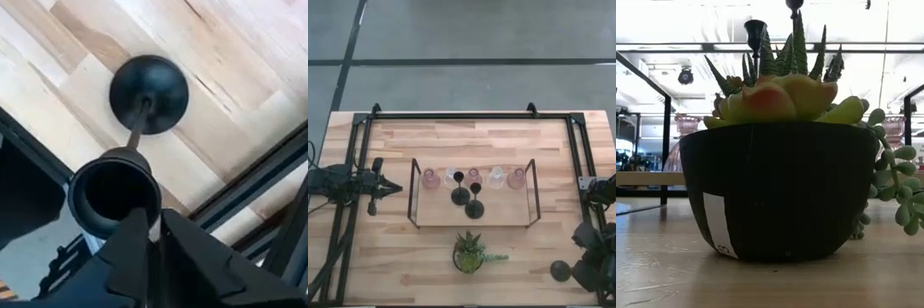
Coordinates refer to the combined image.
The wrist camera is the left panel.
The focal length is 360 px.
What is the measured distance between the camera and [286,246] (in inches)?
8.56

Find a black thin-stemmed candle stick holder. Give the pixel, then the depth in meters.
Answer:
[149, 82], 0.302 meters

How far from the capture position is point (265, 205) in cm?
34.0

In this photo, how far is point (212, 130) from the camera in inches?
12.71

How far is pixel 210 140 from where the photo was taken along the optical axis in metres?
0.326

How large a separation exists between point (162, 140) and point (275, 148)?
0.328 ft

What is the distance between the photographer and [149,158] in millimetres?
335

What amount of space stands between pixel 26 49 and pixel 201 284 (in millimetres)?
292

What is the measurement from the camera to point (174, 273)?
8.7 cm

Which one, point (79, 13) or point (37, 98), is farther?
point (37, 98)

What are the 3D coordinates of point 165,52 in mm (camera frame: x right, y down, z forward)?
(9, -84, 303)

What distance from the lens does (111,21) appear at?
297 millimetres

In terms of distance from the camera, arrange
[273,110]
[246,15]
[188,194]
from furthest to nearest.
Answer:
[188,194]
[273,110]
[246,15]

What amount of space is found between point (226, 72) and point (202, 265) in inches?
10.10

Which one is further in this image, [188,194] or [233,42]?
[188,194]

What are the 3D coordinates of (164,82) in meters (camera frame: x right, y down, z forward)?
(0.008, -0.059, 0.302)

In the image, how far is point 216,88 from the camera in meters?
0.311

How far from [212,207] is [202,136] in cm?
6.6
